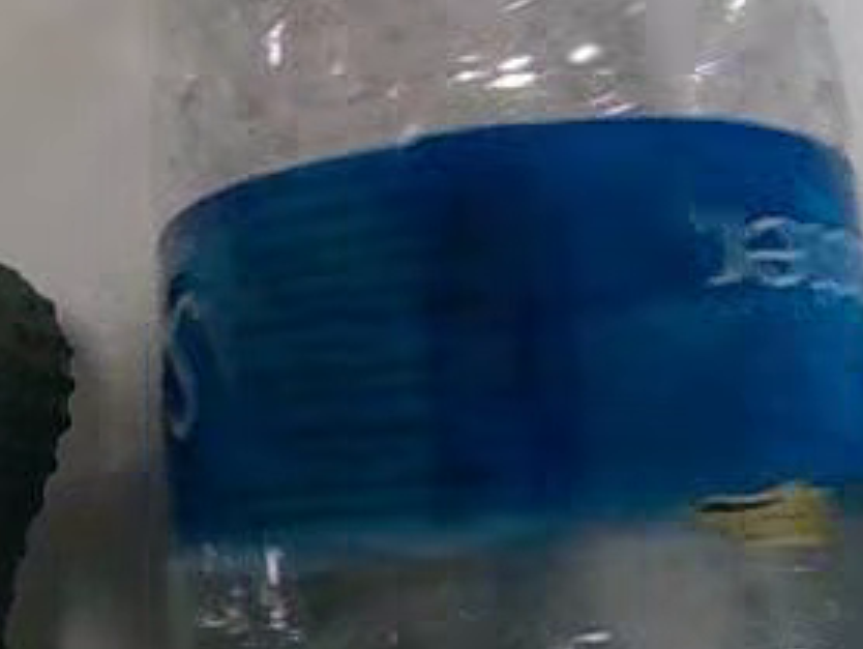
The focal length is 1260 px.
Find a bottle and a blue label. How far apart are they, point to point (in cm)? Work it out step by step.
Bottle: pixel (557, 625), depth ≈ 7.7 cm
Blue label: pixel (510, 330), depth ≈ 7.4 cm
Gap across the image ≈ 1.9 cm
Depth gap = 7.7 − 7.4 = 0.3 cm
Straight-line distance = √(gap across the image² + depth gap²) = √(1.9² + 0.3²) = 1.9 cm
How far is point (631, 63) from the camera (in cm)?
8.7
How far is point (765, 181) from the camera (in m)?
0.076
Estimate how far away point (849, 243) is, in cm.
8.1
